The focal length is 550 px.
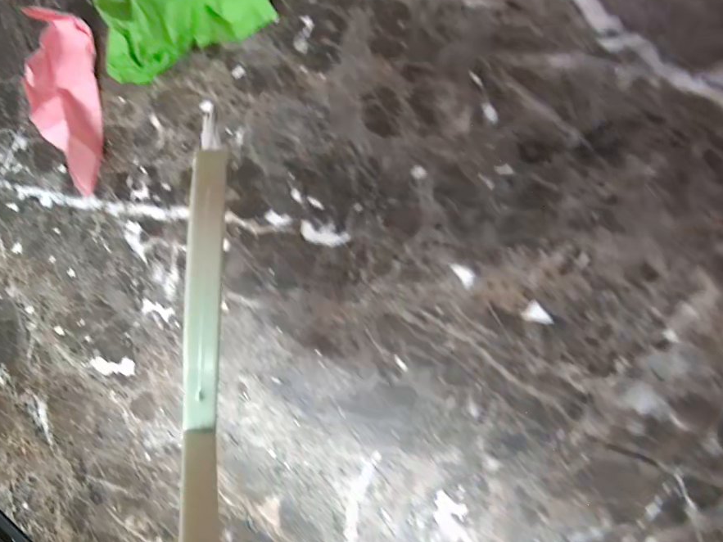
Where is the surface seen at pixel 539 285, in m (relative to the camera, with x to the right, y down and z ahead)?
(0.060, 0.007, 0.230)

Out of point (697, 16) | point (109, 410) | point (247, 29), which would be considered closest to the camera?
point (697, 16)

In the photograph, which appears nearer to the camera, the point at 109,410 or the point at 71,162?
the point at 71,162

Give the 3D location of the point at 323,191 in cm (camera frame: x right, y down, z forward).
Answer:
(-1.9, -3.1, 24.8)

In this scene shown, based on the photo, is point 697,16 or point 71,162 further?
point 71,162

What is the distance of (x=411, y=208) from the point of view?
240mm

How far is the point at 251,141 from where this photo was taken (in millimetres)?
256

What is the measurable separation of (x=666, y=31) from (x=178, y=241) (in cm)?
19.2

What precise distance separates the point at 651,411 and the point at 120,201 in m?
0.240

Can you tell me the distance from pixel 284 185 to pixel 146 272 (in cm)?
8.4

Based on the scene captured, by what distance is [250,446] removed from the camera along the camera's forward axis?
0.852ft

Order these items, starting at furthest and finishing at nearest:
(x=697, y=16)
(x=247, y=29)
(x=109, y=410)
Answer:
(x=109, y=410) → (x=247, y=29) → (x=697, y=16)

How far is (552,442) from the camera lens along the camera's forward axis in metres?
0.229

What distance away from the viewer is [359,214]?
0.245 meters

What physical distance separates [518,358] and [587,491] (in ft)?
0.167

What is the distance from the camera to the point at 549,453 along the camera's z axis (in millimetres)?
230

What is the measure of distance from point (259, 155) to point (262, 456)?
132 millimetres

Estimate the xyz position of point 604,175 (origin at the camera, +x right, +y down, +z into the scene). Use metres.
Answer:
(0.076, -0.028, 0.225)

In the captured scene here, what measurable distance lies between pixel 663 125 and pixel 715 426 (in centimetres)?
9.3

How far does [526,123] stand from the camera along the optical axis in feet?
0.755

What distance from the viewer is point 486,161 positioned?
9.18 inches

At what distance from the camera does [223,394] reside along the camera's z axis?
26.2cm

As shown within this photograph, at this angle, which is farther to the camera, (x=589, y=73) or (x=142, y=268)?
(x=142, y=268)
